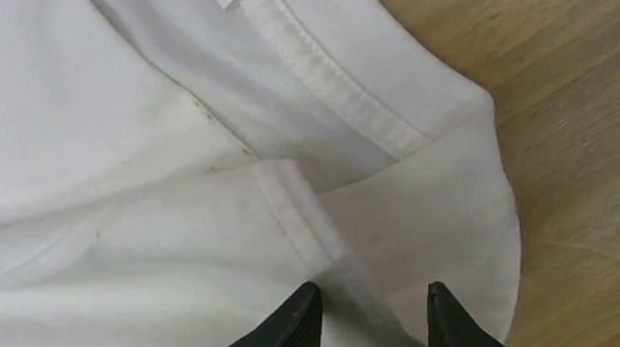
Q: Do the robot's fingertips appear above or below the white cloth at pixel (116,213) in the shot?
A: below
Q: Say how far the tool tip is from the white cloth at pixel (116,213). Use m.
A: around 0.084 meters
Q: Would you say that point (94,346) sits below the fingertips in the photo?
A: yes
